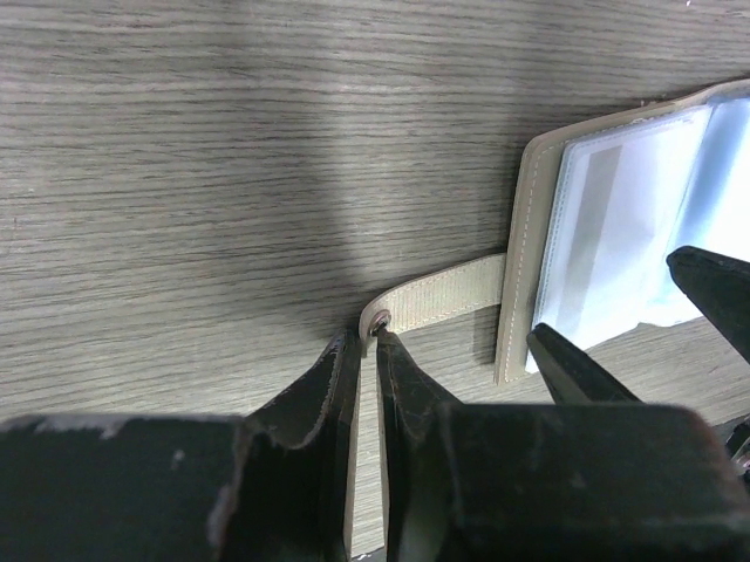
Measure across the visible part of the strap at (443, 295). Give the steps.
Real size ≈ 5.3 cm
Edges: (359, 324), (501, 276)
Apparent size = √((501 − 359)² + (324 − 276)²) = 150 px
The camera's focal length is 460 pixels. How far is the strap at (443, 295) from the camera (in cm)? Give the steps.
Distance from the camera = focal length × real size / apparent size = 460 × 5.3 / 150 = 16.3 cm
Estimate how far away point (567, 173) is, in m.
0.136
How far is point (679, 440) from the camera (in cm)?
3.3
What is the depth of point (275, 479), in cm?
4.3
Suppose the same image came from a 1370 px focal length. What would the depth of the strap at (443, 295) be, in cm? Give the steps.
Distance from the camera = focal length × real size / apparent size = 1370 × 5.3 / 150 = 48.4 cm
